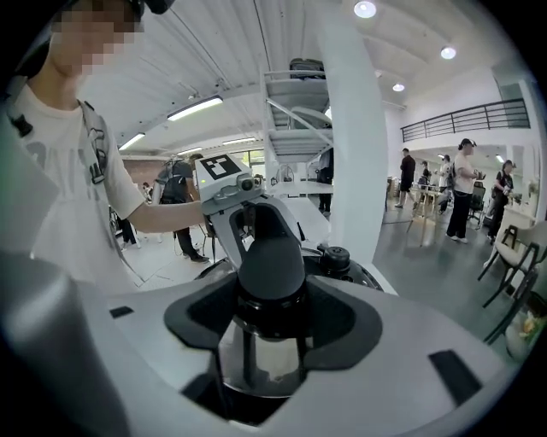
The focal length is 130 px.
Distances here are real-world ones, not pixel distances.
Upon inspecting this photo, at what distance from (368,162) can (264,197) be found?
664 millimetres

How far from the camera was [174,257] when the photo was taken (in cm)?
187.6

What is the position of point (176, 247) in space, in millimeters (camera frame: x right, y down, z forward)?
(-1922, 683, 2210)

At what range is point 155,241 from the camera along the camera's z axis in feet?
8.01

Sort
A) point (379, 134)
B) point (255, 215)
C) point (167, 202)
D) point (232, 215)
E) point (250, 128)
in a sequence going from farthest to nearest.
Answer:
point (250, 128), point (167, 202), point (379, 134), point (255, 215), point (232, 215)

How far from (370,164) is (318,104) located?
965mm

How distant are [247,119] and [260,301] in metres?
4.35

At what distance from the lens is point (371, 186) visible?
0.58 metres

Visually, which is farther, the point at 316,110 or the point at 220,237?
the point at 316,110

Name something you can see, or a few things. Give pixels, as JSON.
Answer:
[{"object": "black valve", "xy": [332, 257]}]

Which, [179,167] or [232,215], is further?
[179,167]

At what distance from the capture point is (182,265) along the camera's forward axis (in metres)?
1.68

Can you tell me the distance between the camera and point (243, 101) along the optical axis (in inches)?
90.90

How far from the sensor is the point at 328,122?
33.20 inches

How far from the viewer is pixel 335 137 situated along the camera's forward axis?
676mm

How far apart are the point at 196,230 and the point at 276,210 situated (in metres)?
3.49

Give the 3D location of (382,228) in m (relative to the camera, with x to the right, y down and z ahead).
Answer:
(2.198, 0.303, 2.113)

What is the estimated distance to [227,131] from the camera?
3843 millimetres
